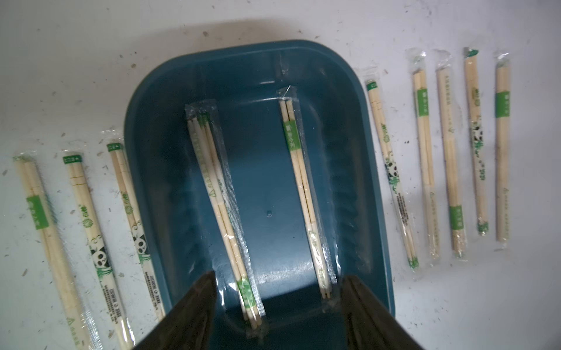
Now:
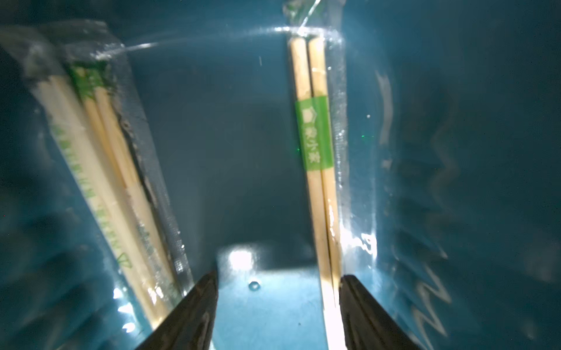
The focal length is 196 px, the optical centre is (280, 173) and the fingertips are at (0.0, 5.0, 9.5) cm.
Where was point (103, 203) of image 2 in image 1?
[206, 166]
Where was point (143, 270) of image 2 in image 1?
[220, 199]
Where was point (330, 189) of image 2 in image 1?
[300, 158]
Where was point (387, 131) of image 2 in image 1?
[320, 132]
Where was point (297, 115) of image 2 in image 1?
[284, 128]
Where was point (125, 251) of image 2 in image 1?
[214, 189]
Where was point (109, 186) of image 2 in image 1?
[209, 159]
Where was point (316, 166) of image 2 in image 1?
[293, 148]
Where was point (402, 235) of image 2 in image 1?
[335, 178]
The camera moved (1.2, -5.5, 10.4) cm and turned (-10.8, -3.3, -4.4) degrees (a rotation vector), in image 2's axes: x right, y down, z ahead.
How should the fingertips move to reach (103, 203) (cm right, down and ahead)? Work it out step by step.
Same point in image 1: (206, 166)
Lens distortion: small
Corrected for the turn = (206, 166) rotated by (10.8, 3.3, 4.4) degrees = (219, 124)
Shift in x = 219 - 103 = 116 px
Pixels from centre = 219 - 280 = -61 px
Depth = (focal length * move right - pixels from centre * move ahead) / shift = (196 * 1.2 - (-61) * 10.4) / 116 = (235.2 - (-634.4)) / 116 = 869.6 / 116 = 7.5 cm
Right of the camera = (x - centre x) * depth / focal length = (103 - 280) * 7.5 / 196 = -6.8 cm
Down from the camera = (y - centre y) * depth / focal length = (203 - 173) * 7.5 / 196 = 1.1 cm
Offset = (right, down, depth) - fingertips = (-6.8, 1.1, 7.5) - (0.0, 5.0, 9.5) = (-6.8, -3.9, -2.0) cm
Would the fingertips close on that exact spot? no
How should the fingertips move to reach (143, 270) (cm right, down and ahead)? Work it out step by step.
Same point in image 1: (220, 199)
Lens distortion: small
Corrected for the turn = (220, 199) rotated by (10.8, 3.3, 4.4) degrees = (232, 158)
Shift in y = 158 - 270 = -112 px
Pixels from centre = 158 - 173 = -15 px
Depth = (focal length * move down - pixels from centre * move ahead) / shift = (196 * (-5.5) - (-15) * 10.4) / (-112) = (-1078 - (-156)) / (-112) = -922 / (-112) = 8.2 cm
Right of the camera ≈ -5.8 cm
Down from the camera ≈ 3.8 cm
Offset = (right, down, depth) - fingertips = (-5.8, 3.8, 8.2) - (0.0, 5.0, 9.5) = (-5.8, -1.2, -1.3) cm
Would the fingertips close on that exact spot? no
